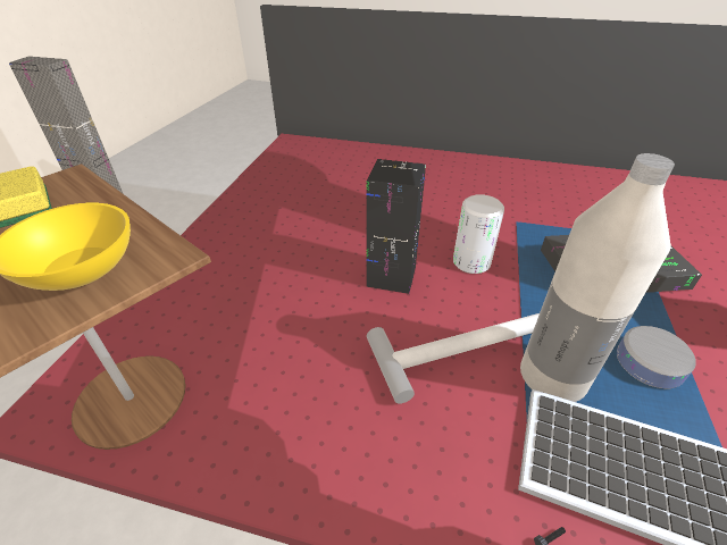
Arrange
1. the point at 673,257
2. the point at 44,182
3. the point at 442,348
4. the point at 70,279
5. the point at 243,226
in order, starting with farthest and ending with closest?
the point at 243,226 → the point at 673,257 → the point at 442,348 → the point at 44,182 → the point at 70,279

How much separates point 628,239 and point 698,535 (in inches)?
11.75

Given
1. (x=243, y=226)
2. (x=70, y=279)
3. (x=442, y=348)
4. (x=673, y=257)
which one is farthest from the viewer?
(x=243, y=226)

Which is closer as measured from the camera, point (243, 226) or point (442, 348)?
point (442, 348)

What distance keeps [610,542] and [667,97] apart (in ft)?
2.96

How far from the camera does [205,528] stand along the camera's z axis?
1223 mm

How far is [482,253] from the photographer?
71.1cm

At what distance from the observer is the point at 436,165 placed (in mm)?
1054

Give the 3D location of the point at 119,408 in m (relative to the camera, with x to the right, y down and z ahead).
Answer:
(-0.304, 0.170, 0.538)

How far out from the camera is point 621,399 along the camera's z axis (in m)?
0.55

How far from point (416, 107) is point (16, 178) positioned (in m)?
0.85

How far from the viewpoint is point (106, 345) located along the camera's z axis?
24.59 inches

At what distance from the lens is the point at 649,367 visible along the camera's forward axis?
1.808ft

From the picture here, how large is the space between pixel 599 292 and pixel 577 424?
0.18m

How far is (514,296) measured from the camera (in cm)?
70.0

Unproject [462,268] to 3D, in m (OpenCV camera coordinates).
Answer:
(0.171, -0.007, 0.741)

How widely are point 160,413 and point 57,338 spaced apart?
0.26 metres

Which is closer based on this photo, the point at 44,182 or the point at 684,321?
the point at 44,182

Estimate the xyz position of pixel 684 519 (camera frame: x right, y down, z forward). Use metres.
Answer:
(0.320, 0.246, 0.429)

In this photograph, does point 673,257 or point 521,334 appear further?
point 673,257

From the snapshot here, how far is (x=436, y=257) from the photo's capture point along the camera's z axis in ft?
2.56

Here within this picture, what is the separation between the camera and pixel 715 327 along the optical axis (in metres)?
0.65

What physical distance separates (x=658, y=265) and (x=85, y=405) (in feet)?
2.18
